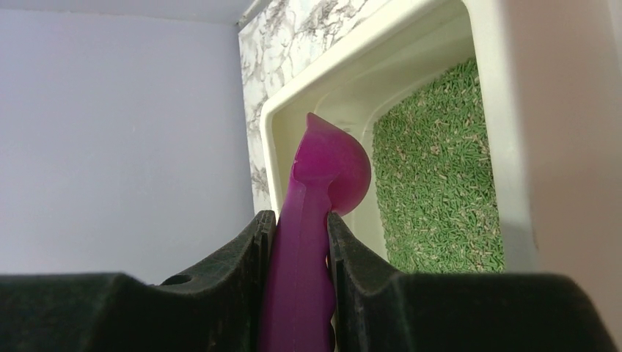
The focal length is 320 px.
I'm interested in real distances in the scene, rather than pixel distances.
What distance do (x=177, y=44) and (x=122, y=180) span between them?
349 millimetres

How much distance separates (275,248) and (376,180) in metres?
0.26

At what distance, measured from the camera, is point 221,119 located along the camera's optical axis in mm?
831

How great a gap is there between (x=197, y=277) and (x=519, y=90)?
4.22 inches

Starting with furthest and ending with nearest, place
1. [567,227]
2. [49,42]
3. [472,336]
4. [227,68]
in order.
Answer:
[227,68] > [49,42] > [567,227] > [472,336]

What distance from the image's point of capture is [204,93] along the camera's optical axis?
80.2cm

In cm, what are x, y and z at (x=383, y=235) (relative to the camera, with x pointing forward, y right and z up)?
(37.2, 8.3, -6.7)

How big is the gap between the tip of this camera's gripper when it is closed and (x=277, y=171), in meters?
0.15

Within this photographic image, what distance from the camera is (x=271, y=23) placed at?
1.935ft

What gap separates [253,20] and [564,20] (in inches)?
26.07

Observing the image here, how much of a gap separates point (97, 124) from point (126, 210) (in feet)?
0.68

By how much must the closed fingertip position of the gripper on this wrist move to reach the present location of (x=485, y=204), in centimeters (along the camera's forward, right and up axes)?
(9.9, 14.1, -0.2)

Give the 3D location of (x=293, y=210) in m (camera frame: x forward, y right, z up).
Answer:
(0.138, -0.008, -0.014)

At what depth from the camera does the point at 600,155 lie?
0.11 metres

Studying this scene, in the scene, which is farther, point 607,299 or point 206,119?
point 206,119

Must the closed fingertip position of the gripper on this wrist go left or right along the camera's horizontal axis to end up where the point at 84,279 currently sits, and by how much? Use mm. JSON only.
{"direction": "left", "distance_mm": 19}

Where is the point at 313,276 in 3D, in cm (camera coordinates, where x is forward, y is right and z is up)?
(10.6, 0.0, -3.3)

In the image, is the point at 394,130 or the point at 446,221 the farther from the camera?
the point at 394,130

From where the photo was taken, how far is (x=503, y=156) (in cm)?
10.3

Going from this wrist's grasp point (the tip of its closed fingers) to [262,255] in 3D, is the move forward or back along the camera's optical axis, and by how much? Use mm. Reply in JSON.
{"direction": "back", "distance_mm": 47}

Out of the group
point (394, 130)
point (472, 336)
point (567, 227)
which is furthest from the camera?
point (394, 130)

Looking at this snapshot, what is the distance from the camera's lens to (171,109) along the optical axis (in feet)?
2.53

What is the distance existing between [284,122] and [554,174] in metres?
0.23

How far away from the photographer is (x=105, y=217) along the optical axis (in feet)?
2.41

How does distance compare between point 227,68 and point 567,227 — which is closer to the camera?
point 567,227

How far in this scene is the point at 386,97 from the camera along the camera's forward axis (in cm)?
32.0

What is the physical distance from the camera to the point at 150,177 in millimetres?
770
